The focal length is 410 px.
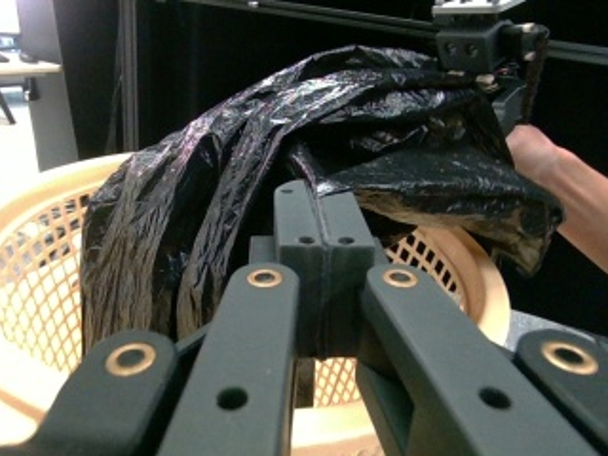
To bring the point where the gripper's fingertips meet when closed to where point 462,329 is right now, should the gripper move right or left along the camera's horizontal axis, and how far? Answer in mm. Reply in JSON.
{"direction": "right", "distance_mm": 25}

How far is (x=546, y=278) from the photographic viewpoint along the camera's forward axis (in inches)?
57.92

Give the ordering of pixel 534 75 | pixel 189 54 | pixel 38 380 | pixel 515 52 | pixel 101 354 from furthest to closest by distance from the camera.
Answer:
pixel 189 54 > pixel 534 75 > pixel 515 52 > pixel 38 380 > pixel 101 354

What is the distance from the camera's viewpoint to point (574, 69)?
1.065m

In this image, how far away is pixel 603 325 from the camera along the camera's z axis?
57.43 inches

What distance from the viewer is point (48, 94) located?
5.668 ft

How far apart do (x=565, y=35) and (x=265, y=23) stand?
2.727ft

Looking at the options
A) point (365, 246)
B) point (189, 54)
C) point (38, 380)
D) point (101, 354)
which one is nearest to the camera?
point (101, 354)

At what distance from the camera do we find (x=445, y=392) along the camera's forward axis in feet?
0.180

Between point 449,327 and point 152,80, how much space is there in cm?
170.8

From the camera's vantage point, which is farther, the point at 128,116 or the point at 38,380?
the point at 128,116

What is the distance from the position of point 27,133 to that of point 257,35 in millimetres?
2509

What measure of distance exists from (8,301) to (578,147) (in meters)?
1.301

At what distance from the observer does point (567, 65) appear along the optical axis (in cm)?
106.8

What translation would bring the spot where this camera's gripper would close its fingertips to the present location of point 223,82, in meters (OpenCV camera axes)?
(-0.295, -0.523, 1.374)

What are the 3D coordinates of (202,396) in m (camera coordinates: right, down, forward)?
(-0.014, 0.022, 0.054)

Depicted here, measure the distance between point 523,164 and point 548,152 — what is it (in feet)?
0.079

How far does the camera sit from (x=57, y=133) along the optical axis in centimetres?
181.8

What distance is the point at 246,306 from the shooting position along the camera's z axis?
0.227 feet

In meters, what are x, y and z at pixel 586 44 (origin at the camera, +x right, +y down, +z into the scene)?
(0.699, -0.456, 1.049)

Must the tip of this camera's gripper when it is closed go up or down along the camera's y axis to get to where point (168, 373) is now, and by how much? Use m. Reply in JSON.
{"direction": "down", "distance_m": 0.025}

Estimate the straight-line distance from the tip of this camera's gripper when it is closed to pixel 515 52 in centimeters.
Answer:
23.7

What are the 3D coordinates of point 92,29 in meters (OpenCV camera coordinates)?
(-0.812, -0.761, 1.530)

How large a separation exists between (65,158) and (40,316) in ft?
6.339

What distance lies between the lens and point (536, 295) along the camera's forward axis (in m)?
1.521

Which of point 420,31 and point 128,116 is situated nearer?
point 420,31

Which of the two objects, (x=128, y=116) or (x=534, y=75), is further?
(x=128, y=116)
